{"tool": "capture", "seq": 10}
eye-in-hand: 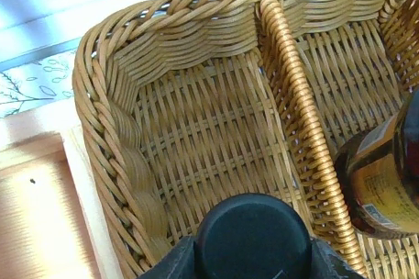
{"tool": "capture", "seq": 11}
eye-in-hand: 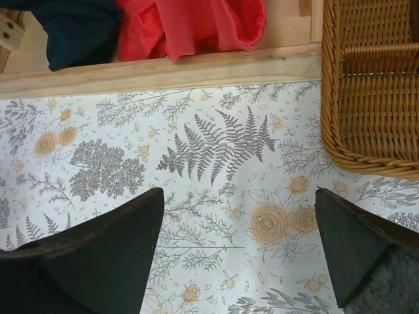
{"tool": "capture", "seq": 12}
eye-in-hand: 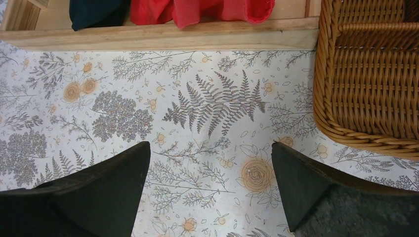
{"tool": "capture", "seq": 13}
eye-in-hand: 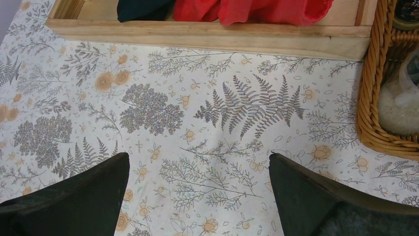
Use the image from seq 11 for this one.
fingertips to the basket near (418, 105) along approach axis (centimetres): 15.9
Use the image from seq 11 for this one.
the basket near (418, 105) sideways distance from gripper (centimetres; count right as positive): 19.2
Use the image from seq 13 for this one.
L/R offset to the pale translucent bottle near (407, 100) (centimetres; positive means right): 19.0
